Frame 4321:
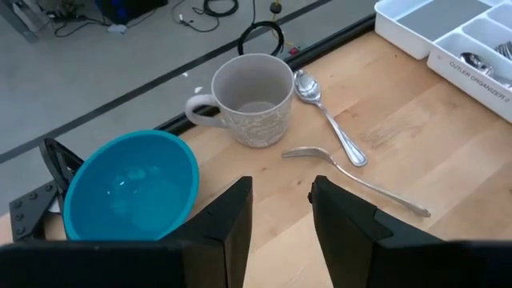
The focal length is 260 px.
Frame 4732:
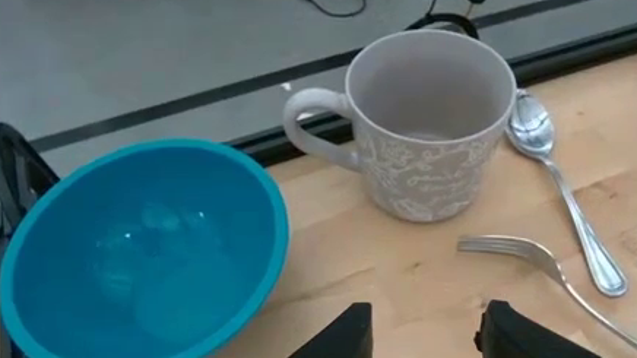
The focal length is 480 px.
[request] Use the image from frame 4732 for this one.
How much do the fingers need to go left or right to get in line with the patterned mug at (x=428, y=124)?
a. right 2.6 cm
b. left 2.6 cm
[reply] a
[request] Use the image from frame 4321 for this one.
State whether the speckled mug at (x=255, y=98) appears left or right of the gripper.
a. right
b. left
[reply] b
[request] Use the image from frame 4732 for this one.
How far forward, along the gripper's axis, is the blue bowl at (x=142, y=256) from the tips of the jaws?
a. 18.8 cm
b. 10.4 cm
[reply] a
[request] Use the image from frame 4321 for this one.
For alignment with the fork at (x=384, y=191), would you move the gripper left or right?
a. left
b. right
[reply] b
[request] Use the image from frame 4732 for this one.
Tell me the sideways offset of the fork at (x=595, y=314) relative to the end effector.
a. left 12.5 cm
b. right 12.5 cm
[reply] b
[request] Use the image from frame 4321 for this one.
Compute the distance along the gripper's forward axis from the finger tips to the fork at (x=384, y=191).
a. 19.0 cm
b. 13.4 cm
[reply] a
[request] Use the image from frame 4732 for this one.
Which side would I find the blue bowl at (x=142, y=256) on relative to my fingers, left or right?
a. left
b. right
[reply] a
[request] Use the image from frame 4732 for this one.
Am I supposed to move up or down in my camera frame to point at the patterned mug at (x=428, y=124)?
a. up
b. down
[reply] a
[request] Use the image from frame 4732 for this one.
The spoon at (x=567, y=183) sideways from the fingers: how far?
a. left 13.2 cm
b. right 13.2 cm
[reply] b
